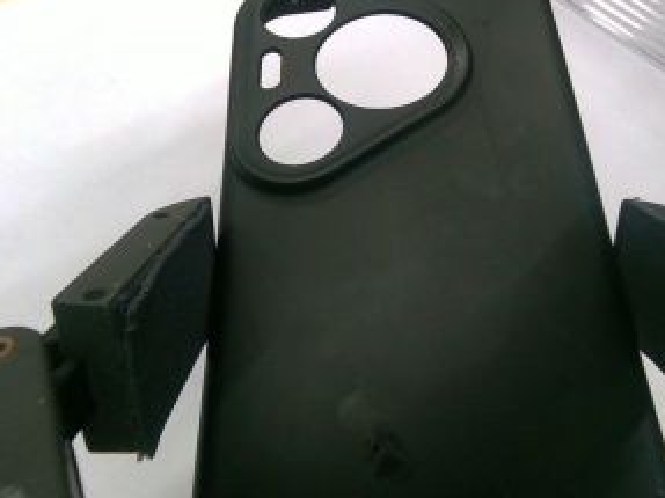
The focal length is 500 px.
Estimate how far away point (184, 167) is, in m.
0.21
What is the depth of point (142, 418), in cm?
6.8
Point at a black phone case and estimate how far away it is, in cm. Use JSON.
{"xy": [425, 374], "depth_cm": 8.2}
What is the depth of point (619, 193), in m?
0.23
